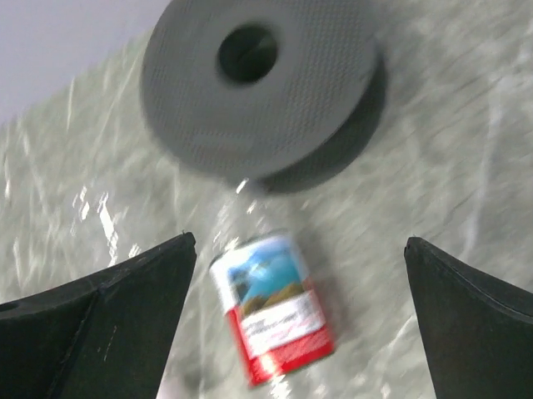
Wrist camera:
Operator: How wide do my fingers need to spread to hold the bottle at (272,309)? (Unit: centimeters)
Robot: Maybe 6.6 centimeters.
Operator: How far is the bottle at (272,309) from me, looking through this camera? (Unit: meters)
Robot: The bottle at (272,309) sits about 0.243 meters away.
